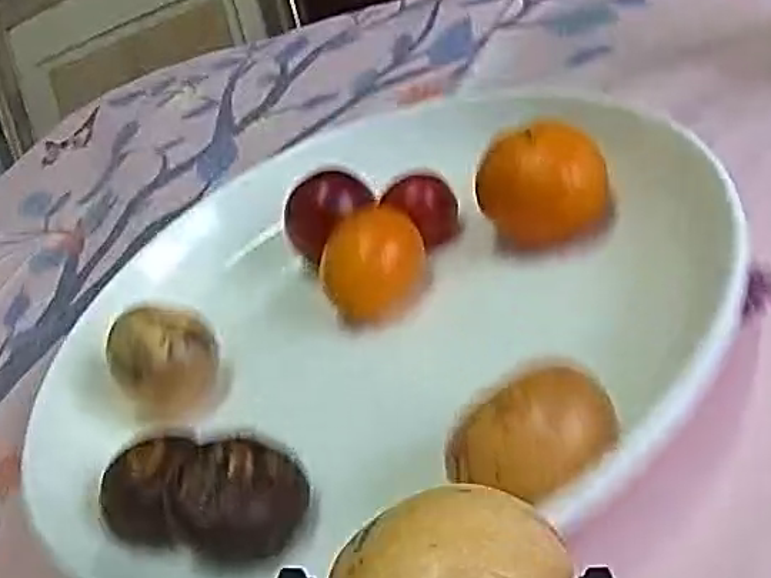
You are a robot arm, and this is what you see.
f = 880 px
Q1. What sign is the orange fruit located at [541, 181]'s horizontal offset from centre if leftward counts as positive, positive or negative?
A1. Negative

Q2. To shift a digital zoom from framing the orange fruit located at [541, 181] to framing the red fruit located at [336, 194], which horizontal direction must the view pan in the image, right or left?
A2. Left

